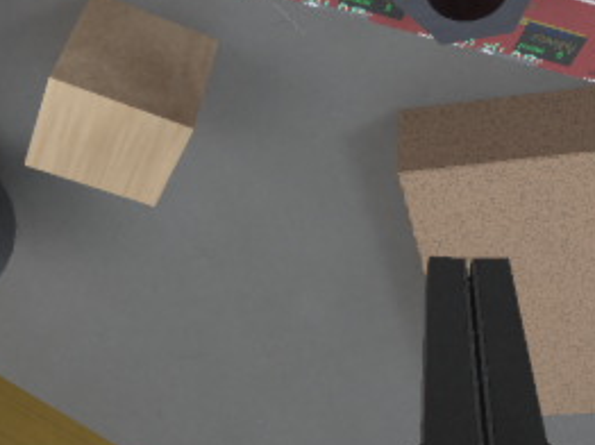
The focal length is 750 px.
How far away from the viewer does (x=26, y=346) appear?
450 mm

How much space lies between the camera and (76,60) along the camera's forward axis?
0.756ft

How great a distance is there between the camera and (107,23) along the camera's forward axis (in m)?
0.244

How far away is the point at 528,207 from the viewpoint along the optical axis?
0.865 feet

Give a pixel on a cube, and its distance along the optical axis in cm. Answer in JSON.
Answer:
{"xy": [121, 101], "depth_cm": 22.9}

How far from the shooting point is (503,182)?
25.5 cm

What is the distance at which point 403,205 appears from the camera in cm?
32.1
